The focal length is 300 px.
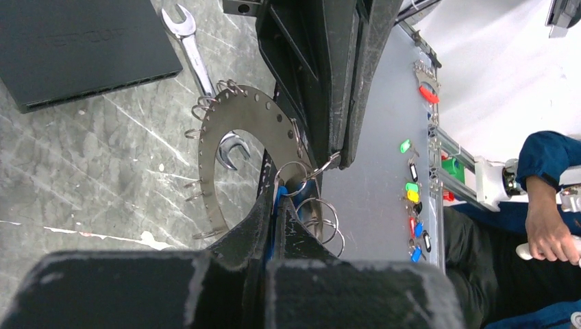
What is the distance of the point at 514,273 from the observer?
898 millimetres

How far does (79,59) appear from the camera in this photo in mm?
285

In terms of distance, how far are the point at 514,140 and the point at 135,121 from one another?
2121 millimetres

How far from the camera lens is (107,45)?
30.3 centimetres

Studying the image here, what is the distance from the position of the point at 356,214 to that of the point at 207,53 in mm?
367

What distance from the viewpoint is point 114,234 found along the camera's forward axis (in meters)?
0.30

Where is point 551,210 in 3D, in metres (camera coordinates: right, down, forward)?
(0.647, 0.108, 0.724)

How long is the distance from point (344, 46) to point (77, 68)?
286 millimetres

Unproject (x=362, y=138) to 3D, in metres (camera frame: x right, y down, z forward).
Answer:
(0.147, -0.057, 0.600)

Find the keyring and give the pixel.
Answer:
(218,151)

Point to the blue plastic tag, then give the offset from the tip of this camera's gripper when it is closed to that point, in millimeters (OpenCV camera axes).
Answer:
[277, 203], offset (1, -1, -20)

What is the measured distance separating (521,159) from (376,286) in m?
1.04

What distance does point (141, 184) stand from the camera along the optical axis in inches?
12.75

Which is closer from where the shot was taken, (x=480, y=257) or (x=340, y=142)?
(x=340, y=142)

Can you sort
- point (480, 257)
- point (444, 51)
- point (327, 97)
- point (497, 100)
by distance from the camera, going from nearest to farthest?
point (327, 97) < point (480, 257) < point (444, 51) < point (497, 100)

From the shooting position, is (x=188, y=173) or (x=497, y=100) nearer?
(x=188, y=173)

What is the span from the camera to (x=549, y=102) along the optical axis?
1437mm

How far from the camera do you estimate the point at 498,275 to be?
921 mm

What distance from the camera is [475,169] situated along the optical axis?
95.4cm
